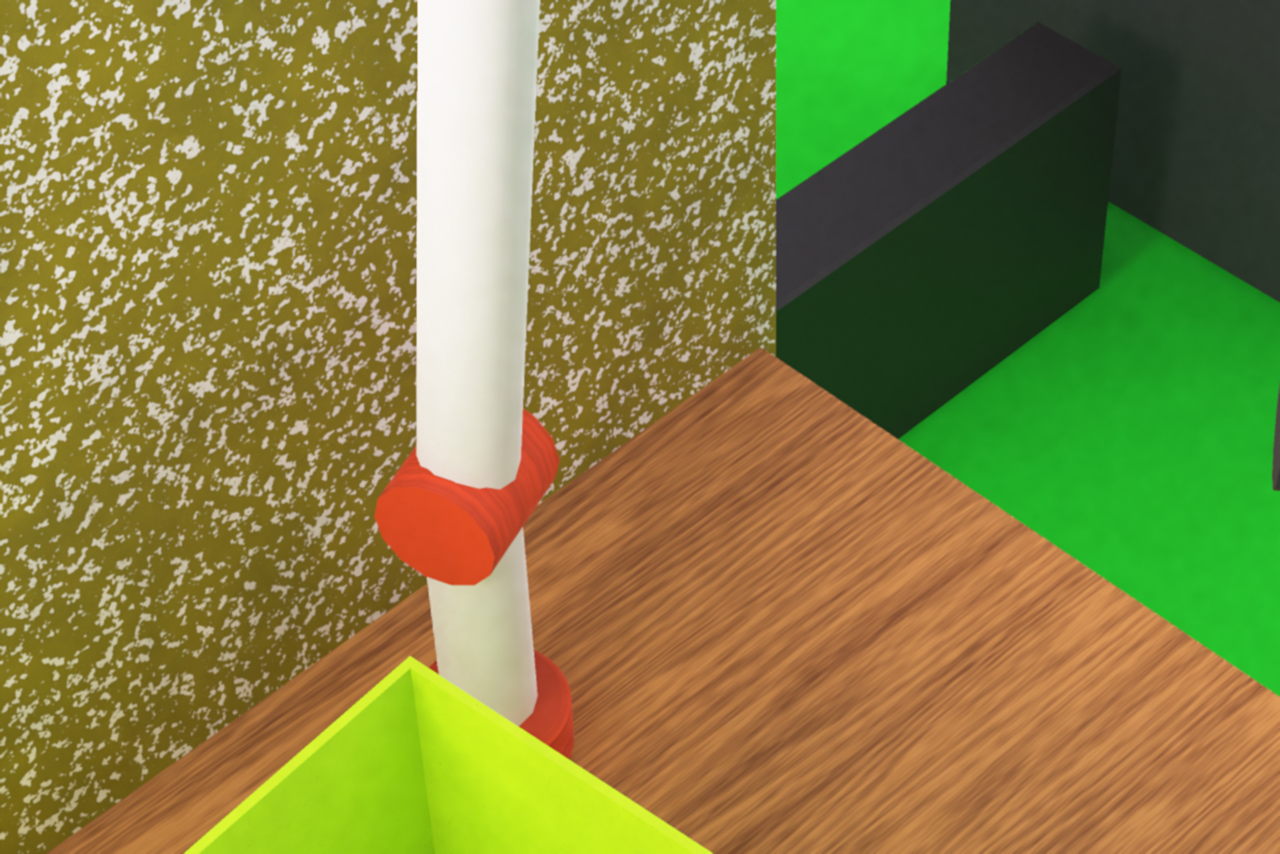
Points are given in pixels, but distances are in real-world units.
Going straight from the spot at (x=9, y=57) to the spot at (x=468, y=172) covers 0.17 m.
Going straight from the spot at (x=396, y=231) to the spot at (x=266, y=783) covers 0.27 m.
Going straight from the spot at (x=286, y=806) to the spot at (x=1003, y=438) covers 1.48 m.
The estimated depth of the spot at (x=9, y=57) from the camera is 1.12 m.
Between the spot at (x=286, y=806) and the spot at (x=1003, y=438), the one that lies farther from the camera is the spot at (x=1003, y=438).
